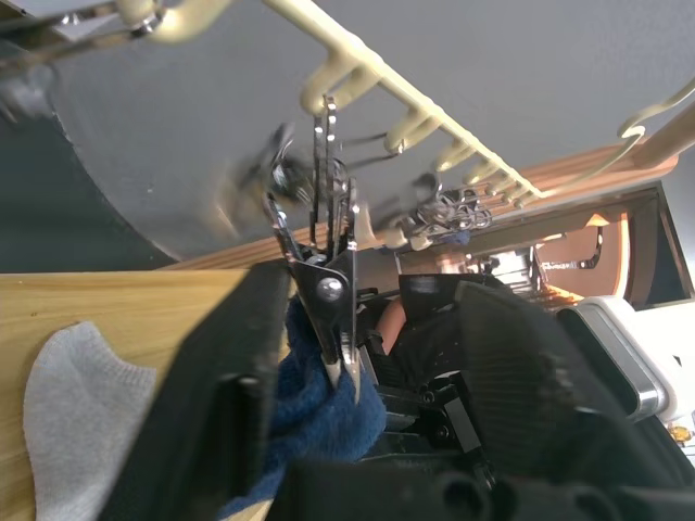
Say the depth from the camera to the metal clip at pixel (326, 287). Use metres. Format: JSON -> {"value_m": 0.104}
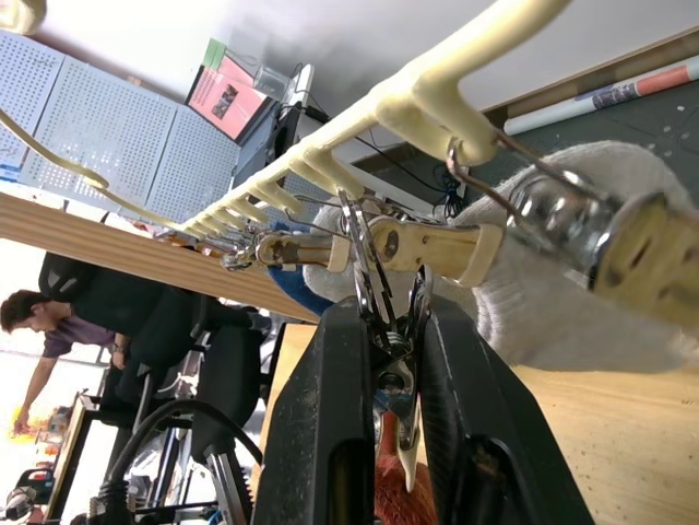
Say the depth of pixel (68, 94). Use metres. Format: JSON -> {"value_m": 1.463}
